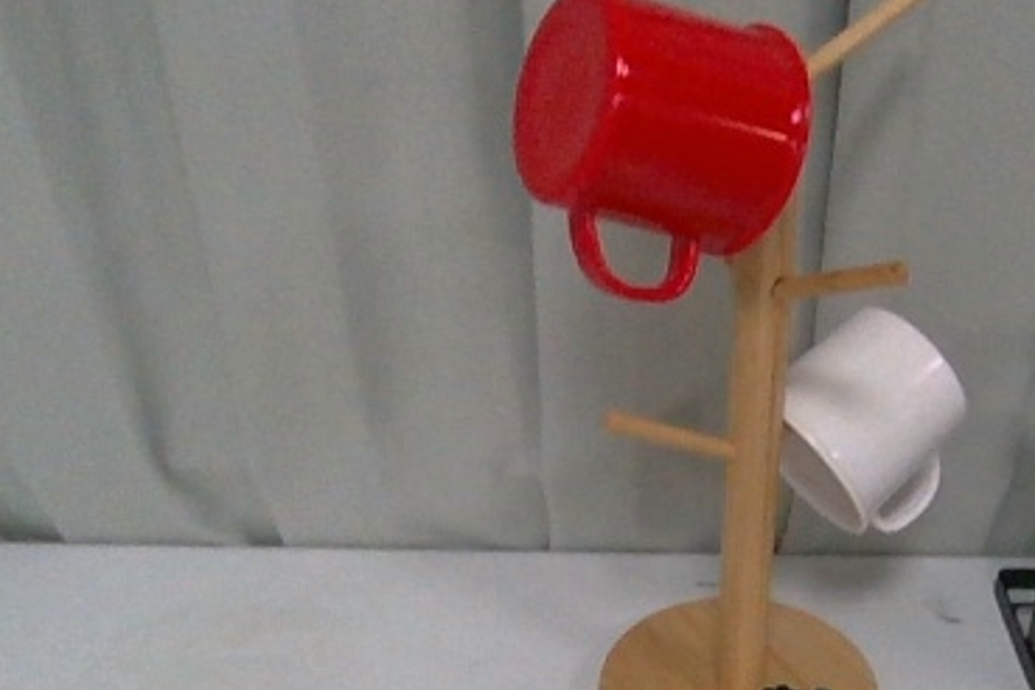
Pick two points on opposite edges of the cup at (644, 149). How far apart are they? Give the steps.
Real size ≈ 9.1 cm
Edges: (515, 118), (796, 186)
Size in pixels = √((796 − 515)² + (186 − 118)²) = 289 px
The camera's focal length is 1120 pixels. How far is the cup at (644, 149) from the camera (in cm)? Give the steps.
Depth = focal length × real size / size in pixels = 1120 × 9.1 / 289 = 35.3 cm
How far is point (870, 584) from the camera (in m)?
0.590
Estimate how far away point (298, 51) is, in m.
0.433
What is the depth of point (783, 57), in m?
0.346
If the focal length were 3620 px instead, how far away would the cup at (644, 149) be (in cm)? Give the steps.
Depth = focal length × real size / size in pixels = 3620 × 9.1 / 289 = 114.0 cm
